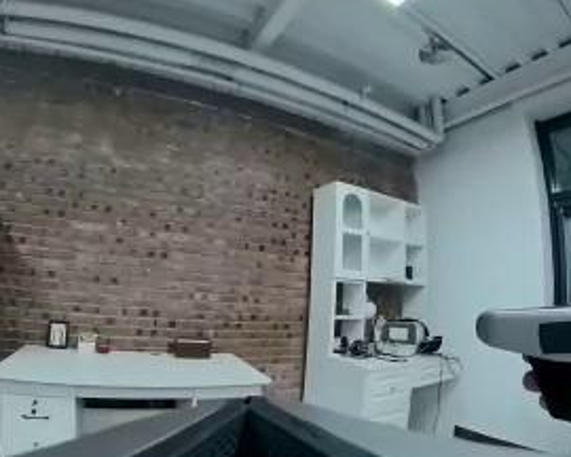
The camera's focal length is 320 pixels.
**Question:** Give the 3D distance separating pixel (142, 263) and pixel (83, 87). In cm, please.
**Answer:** 114.9cm.

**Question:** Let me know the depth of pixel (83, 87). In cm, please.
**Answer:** 162.9cm.

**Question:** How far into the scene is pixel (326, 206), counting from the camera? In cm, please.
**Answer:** 215.3cm.

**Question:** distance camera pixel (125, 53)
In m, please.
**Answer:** 1.610m.

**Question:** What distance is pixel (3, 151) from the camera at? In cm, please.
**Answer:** 135.2cm.

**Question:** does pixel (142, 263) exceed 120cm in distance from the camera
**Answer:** Yep.

